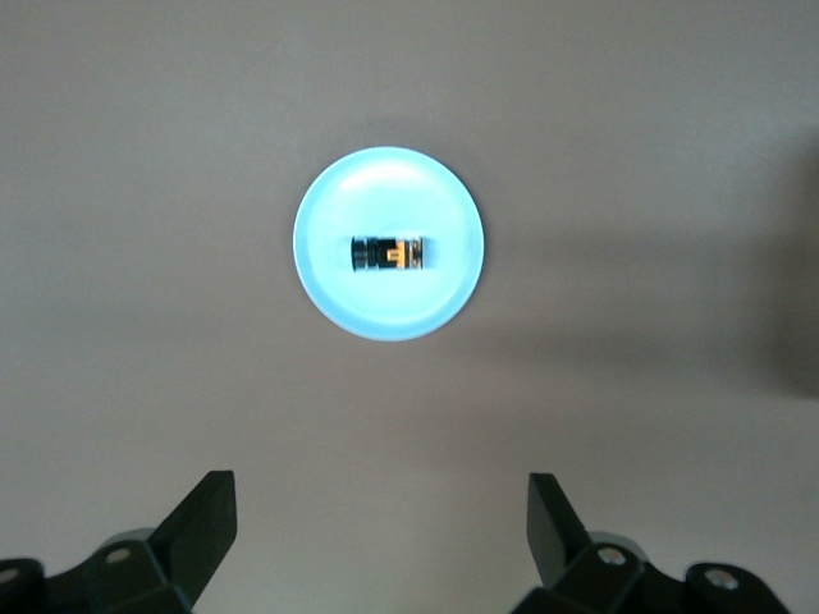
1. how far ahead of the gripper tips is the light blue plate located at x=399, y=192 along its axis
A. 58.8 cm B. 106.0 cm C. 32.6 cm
C
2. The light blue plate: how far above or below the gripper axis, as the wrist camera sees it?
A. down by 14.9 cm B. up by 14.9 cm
B
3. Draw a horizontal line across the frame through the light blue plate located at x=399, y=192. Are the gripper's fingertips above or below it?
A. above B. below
B
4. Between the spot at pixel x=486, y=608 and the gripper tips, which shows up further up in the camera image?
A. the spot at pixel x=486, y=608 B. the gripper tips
B
